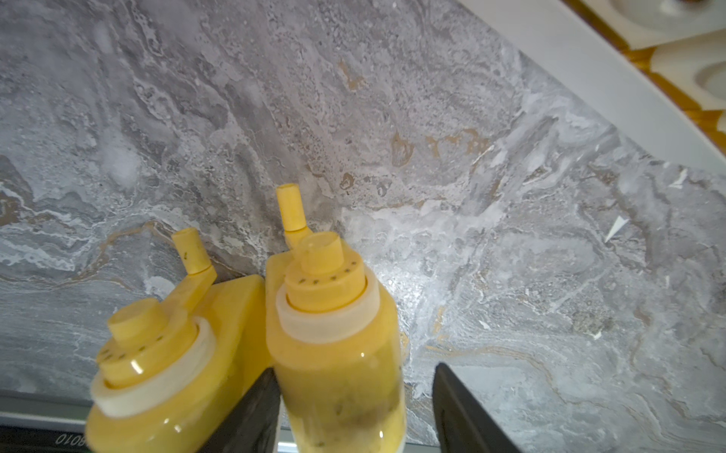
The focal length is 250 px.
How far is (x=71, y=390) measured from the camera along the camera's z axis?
160 mm

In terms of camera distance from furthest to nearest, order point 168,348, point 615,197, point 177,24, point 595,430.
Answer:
point 595,430 > point 615,197 > point 177,24 > point 168,348

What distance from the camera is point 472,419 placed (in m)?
0.067

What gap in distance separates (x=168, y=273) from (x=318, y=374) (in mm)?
122

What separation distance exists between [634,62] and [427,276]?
13.5 cm

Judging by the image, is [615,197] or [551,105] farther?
[615,197]

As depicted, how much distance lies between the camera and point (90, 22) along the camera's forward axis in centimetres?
10.5

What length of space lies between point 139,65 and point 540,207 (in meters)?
0.227

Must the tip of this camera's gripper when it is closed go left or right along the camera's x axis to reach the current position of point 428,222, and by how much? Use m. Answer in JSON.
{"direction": "right", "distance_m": 0.044}

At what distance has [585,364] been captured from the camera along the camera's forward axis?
0.224 m

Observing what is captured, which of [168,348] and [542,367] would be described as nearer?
[168,348]

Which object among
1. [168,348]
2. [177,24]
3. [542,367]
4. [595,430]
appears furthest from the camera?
[595,430]

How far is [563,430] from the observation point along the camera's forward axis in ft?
0.832

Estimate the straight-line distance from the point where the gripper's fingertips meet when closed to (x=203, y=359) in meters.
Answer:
0.054

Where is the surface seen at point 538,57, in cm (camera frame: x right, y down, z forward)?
(9.0, -8.1, 12.6)

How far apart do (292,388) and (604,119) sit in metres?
0.211

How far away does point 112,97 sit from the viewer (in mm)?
114

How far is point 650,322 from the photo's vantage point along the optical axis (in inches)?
8.60

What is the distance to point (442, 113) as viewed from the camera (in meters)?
0.137

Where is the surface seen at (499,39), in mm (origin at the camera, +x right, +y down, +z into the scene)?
(72, -91, 129)

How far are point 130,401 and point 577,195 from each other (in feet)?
0.786

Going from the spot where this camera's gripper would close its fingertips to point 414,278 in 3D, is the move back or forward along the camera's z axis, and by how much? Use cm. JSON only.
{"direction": "forward", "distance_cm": 7.3}

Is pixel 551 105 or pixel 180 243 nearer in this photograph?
pixel 180 243

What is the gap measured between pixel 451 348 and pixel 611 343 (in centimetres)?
15.2

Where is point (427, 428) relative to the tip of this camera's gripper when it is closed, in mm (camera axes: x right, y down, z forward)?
(62, 110, 126)

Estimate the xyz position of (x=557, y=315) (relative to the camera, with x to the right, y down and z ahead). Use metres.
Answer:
(0.158, 0.061, 0.199)

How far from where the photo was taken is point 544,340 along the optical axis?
8.14 inches
